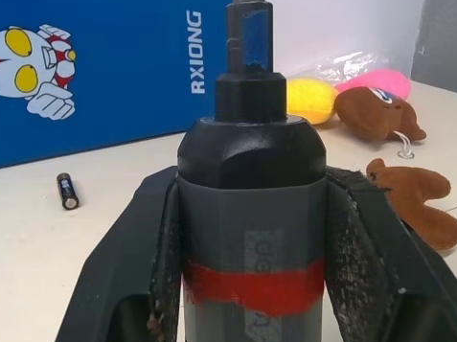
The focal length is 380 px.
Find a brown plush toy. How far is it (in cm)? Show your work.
Pixel: (374, 114)
Edge pixels: (337, 114), (415, 114)
Size in the image = 415 - 337 = 78 px
Physical size ≈ 8.9 cm
Depth = focal length × physical size / size in the image = 380 × 8.9 / 78 = 43.4 cm
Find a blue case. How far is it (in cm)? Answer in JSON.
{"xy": [37, 63], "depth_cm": 38.0}
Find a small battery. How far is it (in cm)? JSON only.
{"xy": [69, 198], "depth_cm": 32.6}
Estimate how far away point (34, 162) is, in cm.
41.1
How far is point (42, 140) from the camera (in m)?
0.407
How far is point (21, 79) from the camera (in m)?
0.378
